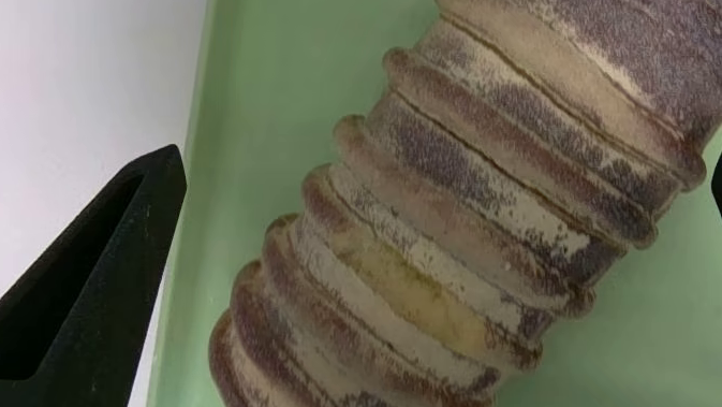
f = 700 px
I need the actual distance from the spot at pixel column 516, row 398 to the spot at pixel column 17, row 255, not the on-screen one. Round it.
6 in.
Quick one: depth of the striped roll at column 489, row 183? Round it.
5 in.
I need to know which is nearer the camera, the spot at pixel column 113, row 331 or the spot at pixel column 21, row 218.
The spot at pixel column 113, row 331.
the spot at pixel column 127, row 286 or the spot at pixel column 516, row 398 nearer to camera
The spot at pixel column 127, row 286.
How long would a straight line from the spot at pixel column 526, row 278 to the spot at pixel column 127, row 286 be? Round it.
3 in.
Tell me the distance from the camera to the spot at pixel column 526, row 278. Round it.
5 in.
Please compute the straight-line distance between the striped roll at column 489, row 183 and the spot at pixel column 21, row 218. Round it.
7 in.
